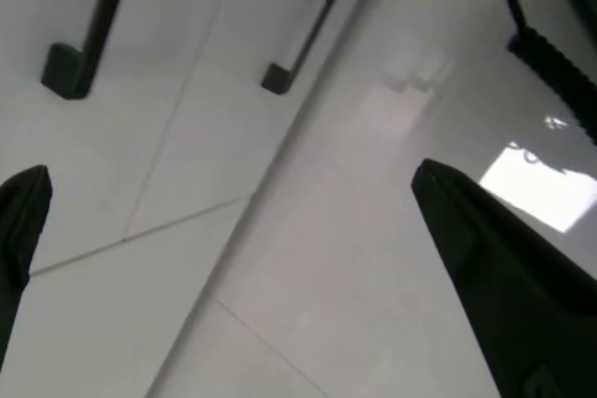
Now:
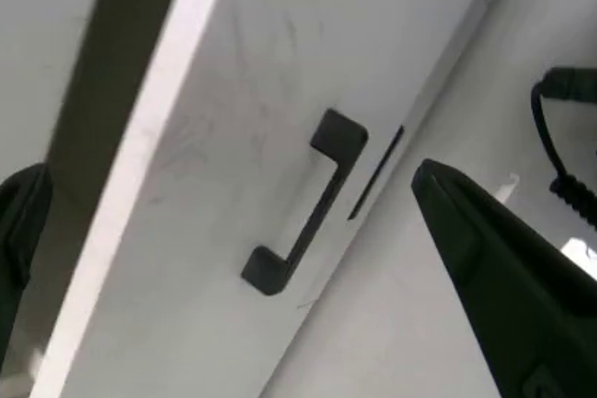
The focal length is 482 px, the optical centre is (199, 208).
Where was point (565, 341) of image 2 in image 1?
on the gripper
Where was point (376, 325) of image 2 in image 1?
[320, 218]
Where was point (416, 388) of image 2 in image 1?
[358, 280]
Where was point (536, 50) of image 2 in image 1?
out of view
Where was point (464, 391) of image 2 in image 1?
[406, 280]
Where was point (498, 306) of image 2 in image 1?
on the gripper
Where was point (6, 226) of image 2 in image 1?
on the gripper
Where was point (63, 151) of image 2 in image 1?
out of view
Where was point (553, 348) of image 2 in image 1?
on the gripper
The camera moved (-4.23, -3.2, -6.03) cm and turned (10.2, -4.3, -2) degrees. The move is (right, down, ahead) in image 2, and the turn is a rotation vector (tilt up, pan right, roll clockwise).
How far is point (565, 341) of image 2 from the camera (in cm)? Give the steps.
In image 1: it moves with the camera, so can't triangulate
Estimated depth: about 7.6 cm
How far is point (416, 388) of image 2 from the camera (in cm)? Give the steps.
In image 1: (358, 280)
Lens distortion: small
Without the rotation = (358, 280) rotated by (-10.2, 4.3, 2) degrees = (403, 381)
Shift in x = 403 - 416 = -13 px
Pixels from centre = 403 - 199 = 204 px
Depth = (focal length * move right - pixels from centre * move ahead) / shift = (482 * (-4.23) - 204 * (-6.03)) / (-13) = (-2038.86 - (-1230.12)) / (-13) = -808.74 / (-13) = 62.2 cm
